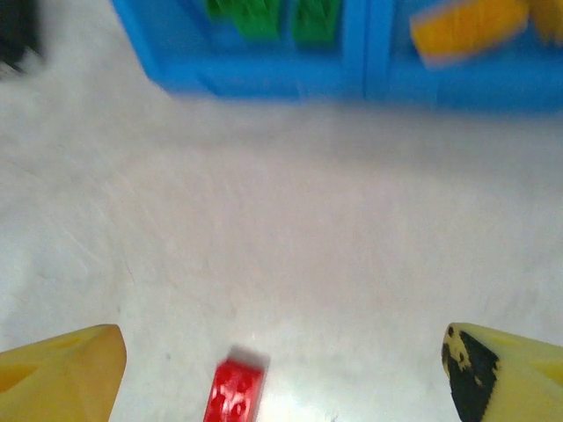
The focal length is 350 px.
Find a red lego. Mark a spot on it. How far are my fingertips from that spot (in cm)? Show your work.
Where the fingertips would meet: pixel (282, 342), depth ~ 9.3 cm
Red lego: pixel (237, 381), depth ~ 24.1 cm
Ahead = object depth - fingertip depth = 24.1 - 9.3 = 14.8 cm
Right of the fingertips ~ -2.9 cm
Down from the fingertips ~ 8.4 cm
Straight-line distance = sqrt(ahead**2 + right**2 + down**2) = sqrt(14.8**2 + (-2.9)**2 + 8.4**2) = 17.3 cm
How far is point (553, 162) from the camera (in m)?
0.224
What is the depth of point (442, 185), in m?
0.240
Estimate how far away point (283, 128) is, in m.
0.274
